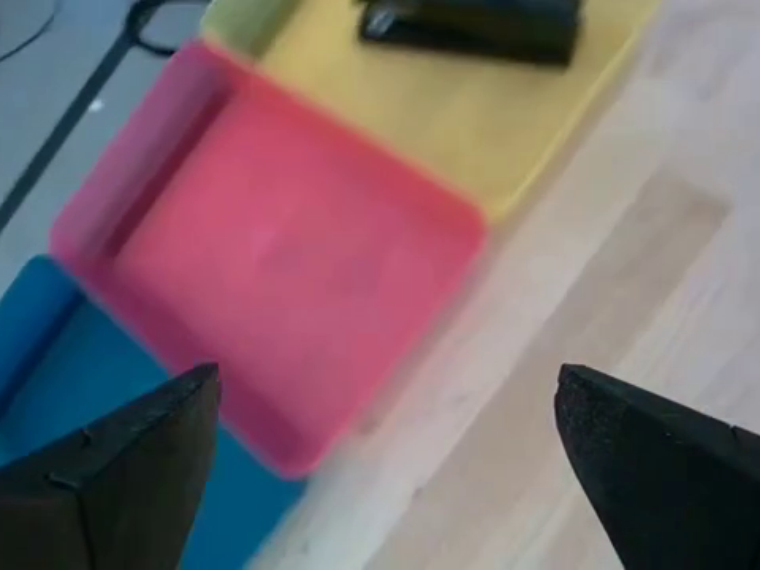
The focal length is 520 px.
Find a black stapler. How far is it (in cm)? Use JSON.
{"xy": [524, 30], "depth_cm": 32.9}
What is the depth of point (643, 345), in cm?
30.8
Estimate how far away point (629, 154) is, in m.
0.33
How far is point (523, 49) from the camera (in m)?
0.34
